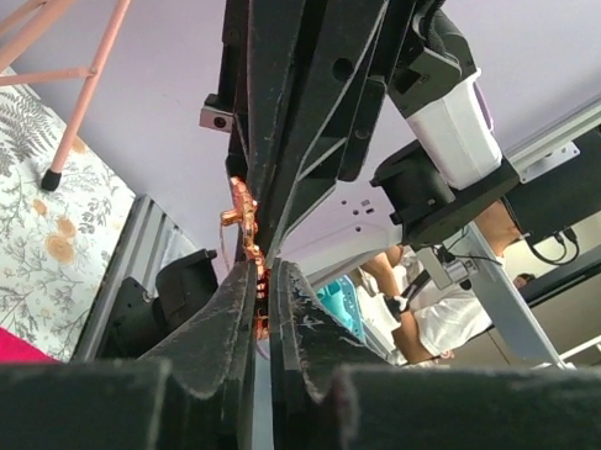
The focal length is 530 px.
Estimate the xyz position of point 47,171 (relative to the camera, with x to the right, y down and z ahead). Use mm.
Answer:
(-304, -64, 620)

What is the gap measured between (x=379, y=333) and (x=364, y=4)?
4.727ft

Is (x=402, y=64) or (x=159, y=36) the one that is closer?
(x=402, y=64)

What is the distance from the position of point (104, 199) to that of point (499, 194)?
516 mm

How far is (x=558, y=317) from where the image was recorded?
4.509 m

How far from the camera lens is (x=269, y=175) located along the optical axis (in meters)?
0.185

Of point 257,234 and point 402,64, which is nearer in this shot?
point 257,234

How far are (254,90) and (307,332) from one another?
0.117 m

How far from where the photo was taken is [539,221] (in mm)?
988

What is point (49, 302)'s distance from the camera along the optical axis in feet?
1.764

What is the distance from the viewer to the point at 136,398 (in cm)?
3.2

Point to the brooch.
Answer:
(246,227)

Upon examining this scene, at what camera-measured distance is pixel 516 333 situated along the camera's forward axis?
3.540 feet

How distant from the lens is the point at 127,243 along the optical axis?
72.2 centimetres

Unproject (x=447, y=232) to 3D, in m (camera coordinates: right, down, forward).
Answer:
(0.149, 0.007, 0.548)

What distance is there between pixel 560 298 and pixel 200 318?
5.009m

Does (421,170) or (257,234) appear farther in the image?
(421,170)

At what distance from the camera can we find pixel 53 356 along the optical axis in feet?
1.652
